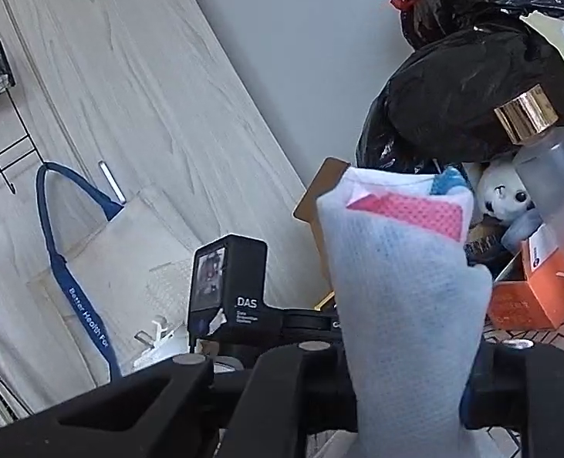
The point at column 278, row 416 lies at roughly 8cm from the camera.
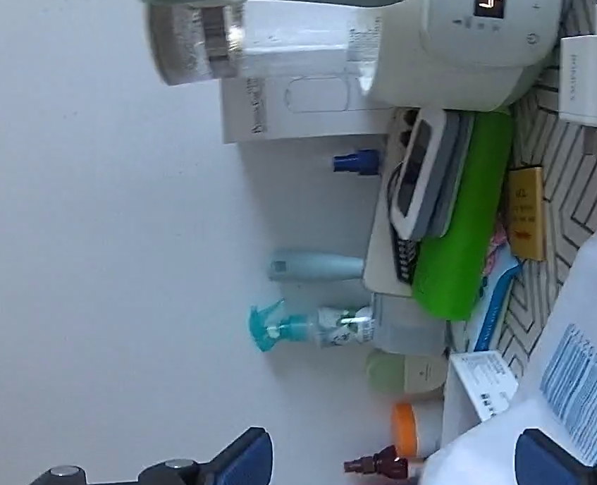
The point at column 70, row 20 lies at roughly 48cm from the camera.
